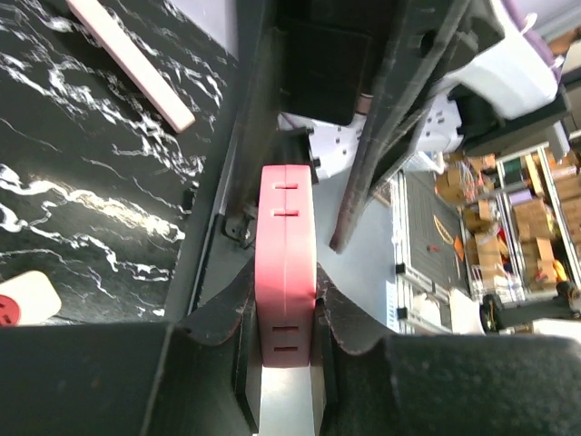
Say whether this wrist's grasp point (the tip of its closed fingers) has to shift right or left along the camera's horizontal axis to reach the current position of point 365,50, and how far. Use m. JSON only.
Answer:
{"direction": "right", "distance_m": 0.035}

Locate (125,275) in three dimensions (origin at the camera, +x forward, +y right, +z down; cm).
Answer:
(41.3, -19.5, 6.4)

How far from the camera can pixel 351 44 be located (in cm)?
15.6

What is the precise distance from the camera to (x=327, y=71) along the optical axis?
169 millimetres

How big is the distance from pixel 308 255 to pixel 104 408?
7.1 centimetres

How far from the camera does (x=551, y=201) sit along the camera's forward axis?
11.034 ft

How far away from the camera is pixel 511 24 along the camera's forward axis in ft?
0.969

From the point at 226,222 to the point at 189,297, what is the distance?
0.122m

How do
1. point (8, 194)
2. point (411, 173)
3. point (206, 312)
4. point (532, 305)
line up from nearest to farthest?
point (206, 312), point (8, 194), point (532, 305), point (411, 173)

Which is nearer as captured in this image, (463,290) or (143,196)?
(143,196)

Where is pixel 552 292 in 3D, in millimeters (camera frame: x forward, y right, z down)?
(3026, 2253, 611)

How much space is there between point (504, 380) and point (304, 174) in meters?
0.095

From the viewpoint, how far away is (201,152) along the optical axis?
1.784ft

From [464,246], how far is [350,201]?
4016 mm

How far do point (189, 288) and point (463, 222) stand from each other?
3973 mm

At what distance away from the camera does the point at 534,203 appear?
3.438 metres

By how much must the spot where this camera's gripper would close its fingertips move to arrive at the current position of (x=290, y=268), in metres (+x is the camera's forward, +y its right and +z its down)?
(-0.054, 0.001, -0.007)

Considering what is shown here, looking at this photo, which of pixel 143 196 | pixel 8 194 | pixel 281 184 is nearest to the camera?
pixel 281 184

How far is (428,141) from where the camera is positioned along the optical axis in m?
0.451

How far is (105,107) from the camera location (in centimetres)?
45.2

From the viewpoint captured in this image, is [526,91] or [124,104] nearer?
[526,91]

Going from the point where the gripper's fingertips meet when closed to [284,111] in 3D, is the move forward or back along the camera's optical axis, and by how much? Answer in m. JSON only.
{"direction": "forward", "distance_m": 0.044}

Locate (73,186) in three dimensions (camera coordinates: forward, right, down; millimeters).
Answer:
(398, -248, -39)

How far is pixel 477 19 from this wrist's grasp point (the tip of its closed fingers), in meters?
0.218

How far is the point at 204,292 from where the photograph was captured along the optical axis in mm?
479

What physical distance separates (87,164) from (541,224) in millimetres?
3909

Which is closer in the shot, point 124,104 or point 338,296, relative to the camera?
point 338,296
